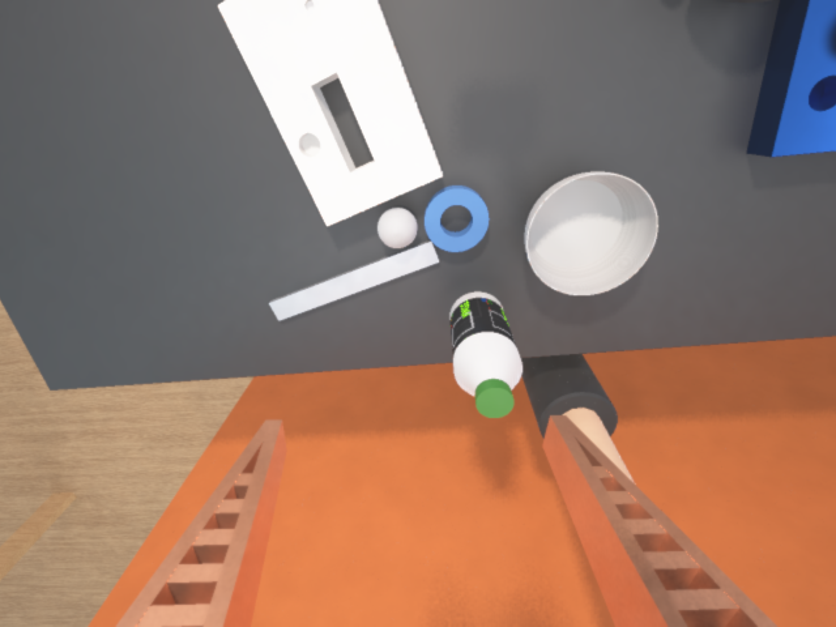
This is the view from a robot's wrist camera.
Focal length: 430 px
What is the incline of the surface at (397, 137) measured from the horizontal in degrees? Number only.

0

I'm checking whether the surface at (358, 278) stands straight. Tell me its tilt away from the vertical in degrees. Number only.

89

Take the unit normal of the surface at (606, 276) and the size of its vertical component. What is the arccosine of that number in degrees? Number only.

78

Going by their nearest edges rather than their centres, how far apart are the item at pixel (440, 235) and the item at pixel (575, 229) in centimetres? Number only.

4

